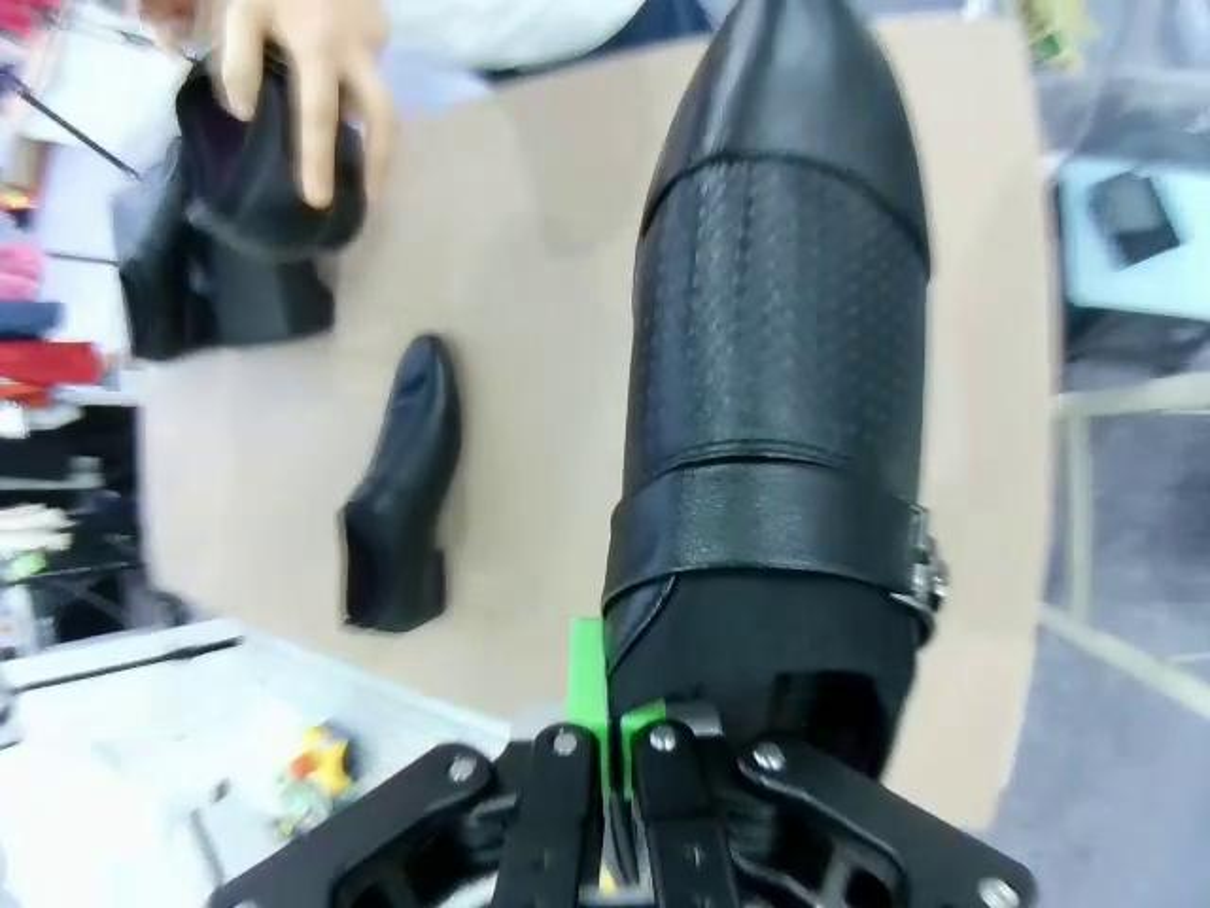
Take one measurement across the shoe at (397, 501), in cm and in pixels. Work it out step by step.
True size ≈ 25.8 cm
Edge pixels: (385, 631), (414, 341)
Apparent size = √((414 − 385)² + (631 − 341)²) = 291 px
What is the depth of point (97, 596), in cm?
299.5
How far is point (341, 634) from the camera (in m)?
0.720
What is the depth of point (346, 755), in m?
0.925
